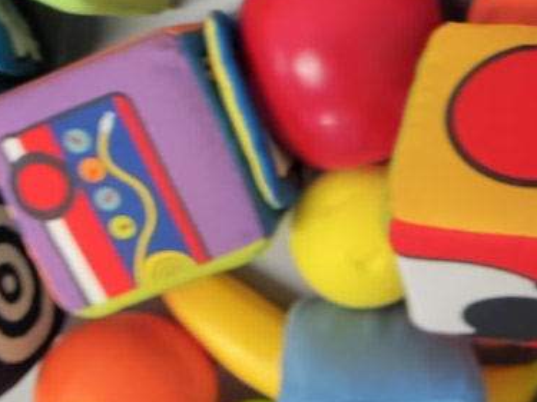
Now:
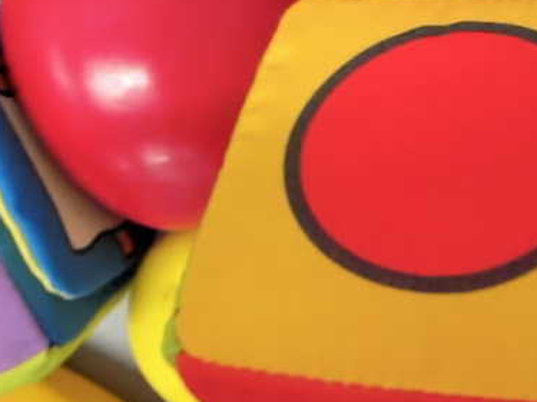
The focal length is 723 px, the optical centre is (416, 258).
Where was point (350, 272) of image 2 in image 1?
[485, 177]
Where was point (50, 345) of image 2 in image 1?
[265, 236]
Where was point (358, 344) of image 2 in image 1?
[492, 212]
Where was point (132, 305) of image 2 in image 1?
[295, 222]
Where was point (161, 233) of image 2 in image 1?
[320, 172]
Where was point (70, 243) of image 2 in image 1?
[277, 173]
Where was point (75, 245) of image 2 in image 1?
[279, 174]
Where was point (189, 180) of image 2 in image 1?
[358, 134]
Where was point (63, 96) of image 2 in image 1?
[290, 77]
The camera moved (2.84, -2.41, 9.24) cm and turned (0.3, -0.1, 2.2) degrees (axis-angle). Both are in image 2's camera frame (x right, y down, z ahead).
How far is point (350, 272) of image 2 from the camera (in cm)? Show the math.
In image 1: (485, 177)
Lens distortion: small
Without the rotation = (485, 177) rotated by (-0.3, 0.1, -2.2) degrees = (483, 178)
Parallax in x = 483 - 350 = 133 px
Pixels from centre = 483 - 416 = 67 px
Depth = (focal length * move right - pixels from centre * move ahead) / parallax = (723 * 2.84 - 67 * 9.24) / 133 = (2053.32 - 619.08) / 133 = 1434.24 / 133 = 10.8 cm
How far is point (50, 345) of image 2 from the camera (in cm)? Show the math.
In image 1: (265, 236)
Lens distortion: small
Without the rotation = (265, 236) rotated by (-0.3, 0.1, -2.2) degrees = (266, 246)
Parallax in x = 266 - 50 = 216 px
Pixels from centre = 266 - 416 = -150 px
Depth = (focal length * move right - pixels from centre * move ahead) / parallax = (723 * 2.84 - (-150) * 9.24) / 216 = (2053.32 - (-1386)) / 216 = 3439.32 / 216 = 15.9 cm
